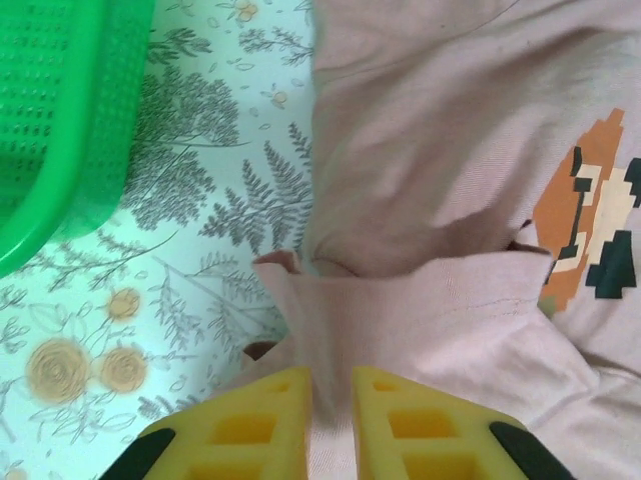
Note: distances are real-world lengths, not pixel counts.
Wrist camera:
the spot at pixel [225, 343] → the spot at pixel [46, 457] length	12.6 cm
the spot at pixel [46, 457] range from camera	23.0 cm
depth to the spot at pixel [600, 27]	24.0 cm
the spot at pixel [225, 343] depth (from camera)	23.3 cm
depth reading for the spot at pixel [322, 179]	22.5 cm
